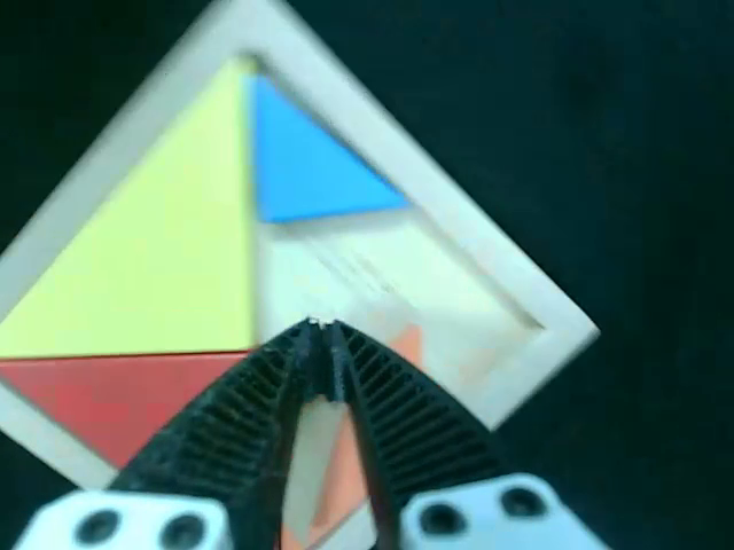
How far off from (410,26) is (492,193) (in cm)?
4.6

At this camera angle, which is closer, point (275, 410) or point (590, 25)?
point (275, 410)

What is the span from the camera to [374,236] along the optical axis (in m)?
0.135

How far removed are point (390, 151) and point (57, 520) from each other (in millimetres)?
99

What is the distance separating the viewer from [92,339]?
0.440ft

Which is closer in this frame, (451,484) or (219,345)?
(451,484)

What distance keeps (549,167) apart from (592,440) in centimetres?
7.8

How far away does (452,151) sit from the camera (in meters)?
0.133

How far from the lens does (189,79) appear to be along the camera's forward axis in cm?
12.6

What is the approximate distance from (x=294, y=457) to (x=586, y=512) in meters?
0.087

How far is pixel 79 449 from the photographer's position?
13.8cm

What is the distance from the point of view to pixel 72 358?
135 mm

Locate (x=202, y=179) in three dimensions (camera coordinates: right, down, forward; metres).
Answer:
(-0.039, -0.022, 0.129)

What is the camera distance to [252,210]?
0.132 meters

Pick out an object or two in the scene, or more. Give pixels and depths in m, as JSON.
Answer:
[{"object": "square wooden tray", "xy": [423, 196], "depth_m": 0.133}]

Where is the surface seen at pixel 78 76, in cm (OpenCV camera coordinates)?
(-6.9, -4.7, 12.8)

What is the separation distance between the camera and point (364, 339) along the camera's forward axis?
0.401ft

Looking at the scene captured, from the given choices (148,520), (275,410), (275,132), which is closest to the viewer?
(148,520)
